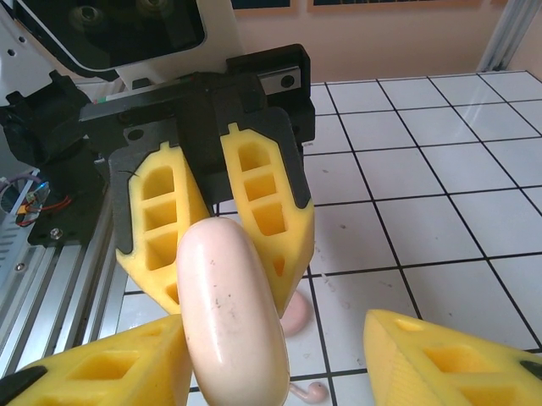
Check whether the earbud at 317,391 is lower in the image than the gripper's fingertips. Yes.
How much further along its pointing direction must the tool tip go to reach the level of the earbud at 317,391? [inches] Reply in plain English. The gripper's remaining advance to be level with the earbud at 317,391 is 4.5 in.
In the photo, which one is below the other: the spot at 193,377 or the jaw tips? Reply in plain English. In the photo, the spot at 193,377 is below the jaw tips.
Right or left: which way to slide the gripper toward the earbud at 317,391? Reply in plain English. With respect to the fingers, the earbud at 317,391 is located on the right.
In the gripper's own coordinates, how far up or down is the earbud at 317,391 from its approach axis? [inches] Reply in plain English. In the gripper's frame, the vertical correction needed to align with the earbud at 317,391 is 7.6 in down.
